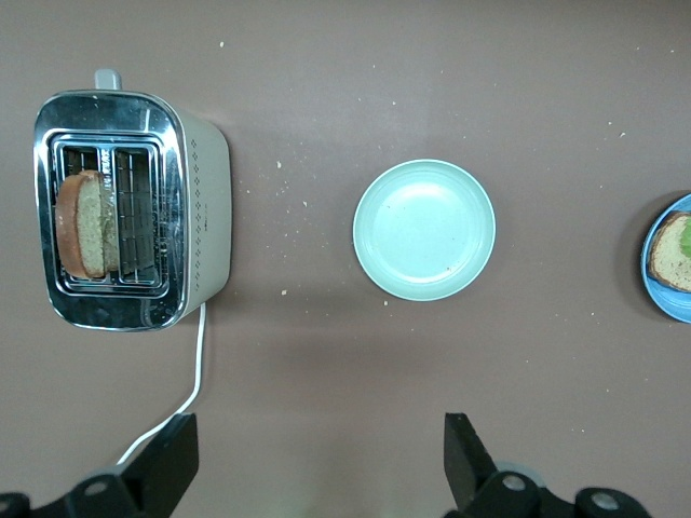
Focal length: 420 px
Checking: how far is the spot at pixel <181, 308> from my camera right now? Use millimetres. 448 mm
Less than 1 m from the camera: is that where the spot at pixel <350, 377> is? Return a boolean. true
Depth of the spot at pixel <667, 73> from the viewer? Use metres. 0.570 m
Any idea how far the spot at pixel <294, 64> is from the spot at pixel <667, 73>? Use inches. 20.2 in
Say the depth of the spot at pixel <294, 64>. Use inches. 22.5 in
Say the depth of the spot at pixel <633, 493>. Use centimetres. 67.5 cm
